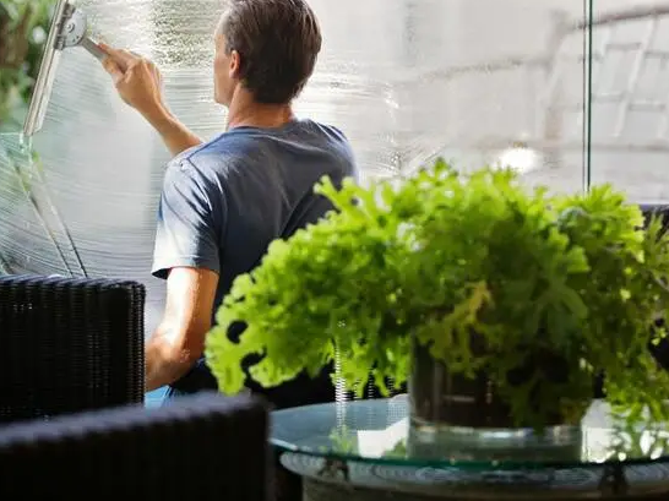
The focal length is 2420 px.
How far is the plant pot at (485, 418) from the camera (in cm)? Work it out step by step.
Opposite edges: (409, 413), (581, 426)
Real span ≈ 16.5 cm
Apparent span = √((581 − 409)² + (426 − 413)²) = 172 px
Distance = focal length × real span ÷ apparent span = 2420 × 16.5 ÷ 172 = 232.2 cm
